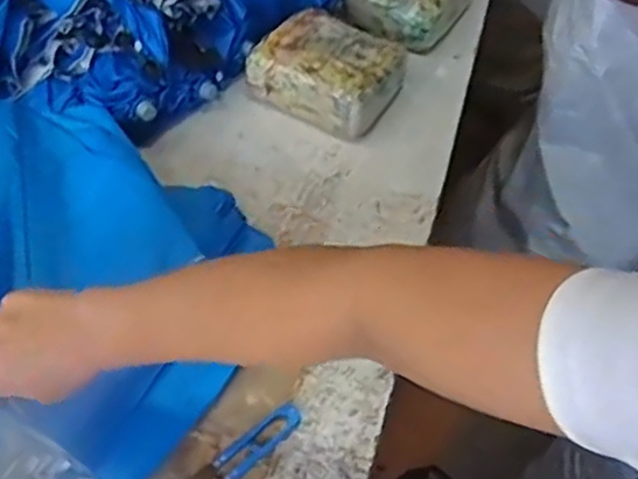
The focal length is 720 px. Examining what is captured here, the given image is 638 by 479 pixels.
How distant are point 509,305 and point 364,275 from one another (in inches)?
2.94

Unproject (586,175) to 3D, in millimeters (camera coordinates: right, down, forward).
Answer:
(376, -92, 1020)

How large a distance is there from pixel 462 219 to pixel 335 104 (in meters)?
0.730

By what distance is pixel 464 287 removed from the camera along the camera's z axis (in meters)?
0.341

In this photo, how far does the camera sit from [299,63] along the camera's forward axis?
2.536 feet

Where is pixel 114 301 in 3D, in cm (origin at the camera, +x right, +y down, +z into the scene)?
(-13.0, 3.9, 45.6)

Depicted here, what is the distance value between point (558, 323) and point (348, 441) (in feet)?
1.147

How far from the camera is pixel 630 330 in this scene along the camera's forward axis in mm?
273

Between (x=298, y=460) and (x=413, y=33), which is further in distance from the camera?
(x=413, y=33)

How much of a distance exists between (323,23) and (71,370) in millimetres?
500

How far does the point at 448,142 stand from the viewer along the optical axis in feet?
2.517

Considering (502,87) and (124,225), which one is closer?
(124,225)

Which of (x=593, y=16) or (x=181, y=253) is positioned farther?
(x=593, y=16)

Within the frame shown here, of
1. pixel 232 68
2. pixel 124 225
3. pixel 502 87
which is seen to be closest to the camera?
pixel 124 225

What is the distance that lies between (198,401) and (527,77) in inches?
46.15

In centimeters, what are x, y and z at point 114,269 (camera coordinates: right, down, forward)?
(-18.1, 2.6, 63.7)

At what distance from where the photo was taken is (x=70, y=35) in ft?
2.544

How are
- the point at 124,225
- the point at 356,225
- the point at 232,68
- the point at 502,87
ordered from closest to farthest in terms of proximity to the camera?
1. the point at 124,225
2. the point at 356,225
3. the point at 232,68
4. the point at 502,87

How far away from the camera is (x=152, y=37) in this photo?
749 millimetres

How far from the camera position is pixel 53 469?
55.5cm

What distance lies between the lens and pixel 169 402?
2.021ft

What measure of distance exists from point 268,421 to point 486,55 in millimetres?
1032

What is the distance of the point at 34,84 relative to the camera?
0.772m
